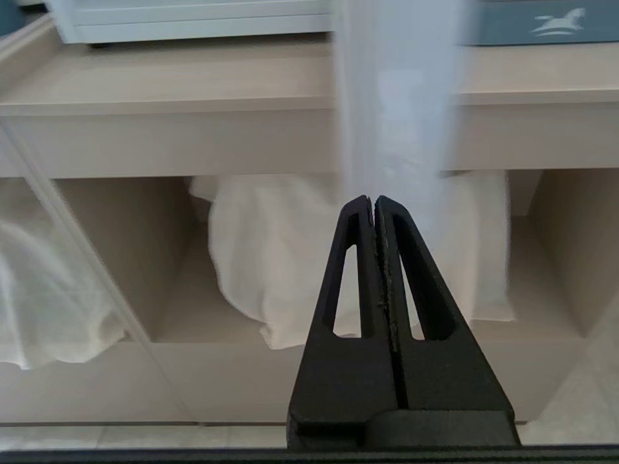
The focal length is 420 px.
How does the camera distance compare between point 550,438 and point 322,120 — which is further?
point 550,438

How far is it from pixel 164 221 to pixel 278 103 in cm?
51.5

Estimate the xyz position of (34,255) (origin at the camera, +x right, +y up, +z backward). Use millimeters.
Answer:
(-490, -42, -789)

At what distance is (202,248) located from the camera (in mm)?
965

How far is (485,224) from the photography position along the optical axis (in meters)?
0.681

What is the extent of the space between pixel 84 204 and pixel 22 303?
32.8cm

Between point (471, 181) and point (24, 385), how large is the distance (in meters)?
1.012

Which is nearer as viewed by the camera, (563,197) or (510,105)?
(510,105)

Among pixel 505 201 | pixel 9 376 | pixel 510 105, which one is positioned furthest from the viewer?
pixel 9 376

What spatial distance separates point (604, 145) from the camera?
1.507ft

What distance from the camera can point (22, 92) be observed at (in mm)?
486

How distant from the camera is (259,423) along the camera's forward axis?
1070mm

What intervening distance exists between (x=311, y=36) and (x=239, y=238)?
1.105 ft

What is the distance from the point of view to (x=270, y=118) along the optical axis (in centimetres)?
45.7

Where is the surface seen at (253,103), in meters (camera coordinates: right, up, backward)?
(-0.057, 0.135, -0.446)

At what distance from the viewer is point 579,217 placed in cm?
75.0

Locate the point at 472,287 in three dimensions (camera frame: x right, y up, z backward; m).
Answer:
(0.288, -0.098, -0.724)

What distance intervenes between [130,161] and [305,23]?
27.0 cm

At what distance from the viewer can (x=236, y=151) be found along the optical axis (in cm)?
49.2

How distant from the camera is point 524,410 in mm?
955

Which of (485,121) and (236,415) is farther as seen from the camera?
(236,415)

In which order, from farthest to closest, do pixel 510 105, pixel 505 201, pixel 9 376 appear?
pixel 9 376 > pixel 505 201 > pixel 510 105

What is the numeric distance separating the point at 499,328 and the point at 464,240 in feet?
0.709
